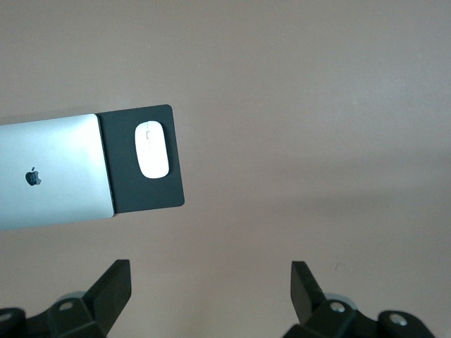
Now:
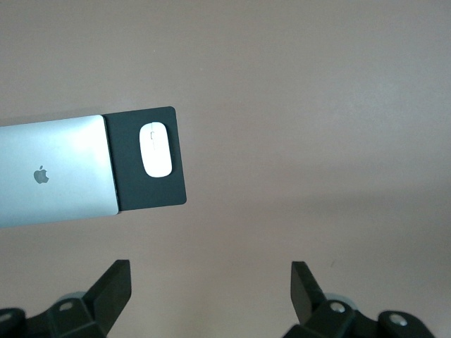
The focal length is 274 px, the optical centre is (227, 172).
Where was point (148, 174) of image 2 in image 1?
[144, 175]
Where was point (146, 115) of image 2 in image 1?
[141, 113]
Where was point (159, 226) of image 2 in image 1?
[156, 228]
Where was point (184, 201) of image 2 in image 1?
[182, 203]
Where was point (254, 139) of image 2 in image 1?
[254, 137]
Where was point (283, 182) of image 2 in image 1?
[285, 182]
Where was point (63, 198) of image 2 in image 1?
[56, 201]
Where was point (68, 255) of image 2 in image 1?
[63, 259]
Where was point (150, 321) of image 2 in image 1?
[148, 326]
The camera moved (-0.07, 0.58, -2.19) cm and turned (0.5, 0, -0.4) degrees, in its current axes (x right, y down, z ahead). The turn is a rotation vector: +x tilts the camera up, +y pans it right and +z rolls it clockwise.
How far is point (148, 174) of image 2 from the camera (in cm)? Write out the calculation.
Match in image 1: (144, 175)
Lens distortion: small
Corrected for the turn = (144, 175) rotated by (-0.5, 0, 0.4) degrees = (144, 177)
Parallax in x = 144 - 148 = -4 px, too small to triangulate
Estimated depth ≈ 57.2 cm
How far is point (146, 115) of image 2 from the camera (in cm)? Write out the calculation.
Match in image 1: (141, 113)
Lens distortion: small
Corrected for the turn = (141, 113) rotated by (-0.5, 0, 0.4) degrees = (142, 115)
Parallax in x = 142 - 146 = -4 px, too small to triangulate
Estimated depth ≈ 56.5 cm
